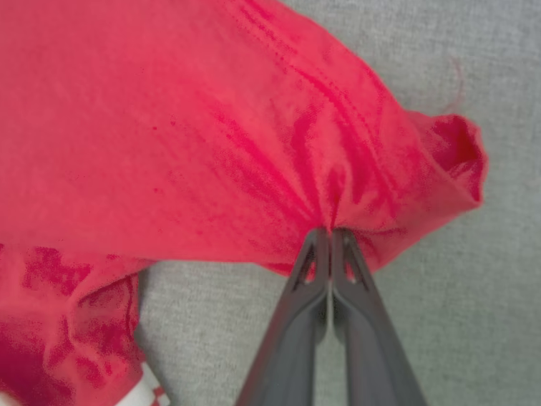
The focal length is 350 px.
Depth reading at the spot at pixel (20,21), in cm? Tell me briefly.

About 15.6 centimeters from the camera.

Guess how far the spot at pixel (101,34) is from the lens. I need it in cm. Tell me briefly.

14.9 centimeters or so.

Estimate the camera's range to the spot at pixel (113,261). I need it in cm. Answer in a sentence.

I'd say 14.5 centimeters.

